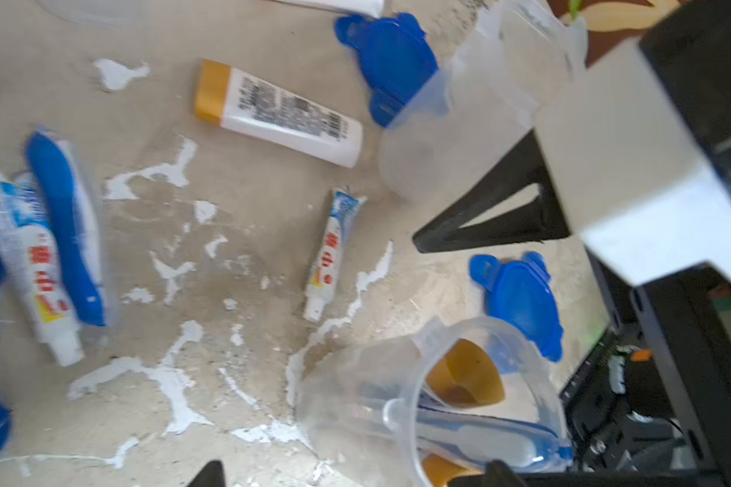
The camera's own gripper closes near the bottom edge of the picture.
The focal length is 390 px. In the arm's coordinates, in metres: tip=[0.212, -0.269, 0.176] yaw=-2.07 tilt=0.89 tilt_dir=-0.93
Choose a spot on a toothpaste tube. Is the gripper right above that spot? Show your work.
Toothpaste tube: at (11, 200)
Where the gripper would land: (229, 434)
Gap right in the image ≈ -0.122 m
Gap up in the image ≈ 0.110 m
Image right, in the arm's axes = (cos(yaw), sin(yaw)) = (cos(-2.07), sin(-2.07)) = (-0.479, -0.878)
Image up, in the arm's axes = (-sin(yaw), cos(yaw)) = (0.878, -0.479)
Move = gap right * image right + gap up * image up = -0.122 * (-0.479, -0.878) + 0.110 * (0.878, -0.479) = (0.155, 0.054) m
Goal = tip + move = (0.212, -0.269) + (0.155, 0.054) = (0.367, -0.215) m
Length of the move = sqrt(0.155^2 + 0.054^2) = 0.164 m
Lined up (within 0.02 m)? 0.164 >= 0.02, so no
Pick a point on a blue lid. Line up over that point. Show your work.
Blue lid: at (387, 40)
Where the gripper would land: (229, 434)
Gap right in the image ≈ 0.107 m
Gap up in the image ≈ 0.313 m
Image right, in the arm's axes = (cos(yaw), sin(yaw)) = (cos(-2.07), sin(-2.07)) = (-0.479, -0.878)
Image up, in the arm's axes = (-sin(yaw), cos(yaw)) = (0.878, -0.479)
Move = gap right * image right + gap up * image up = 0.107 * (-0.479, -0.878) + 0.313 * (0.878, -0.479) = (0.224, -0.244) m
Goal = tip + move = (0.212, -0.269) + (0.224, -0.244) = (0.436, -0.513) m
Length of the move = sqrt(0.224^2 + (-0.244)^2) = 0.331 m
Already lined up (within 0.02 m)? 0.331 >= 0.02, so no
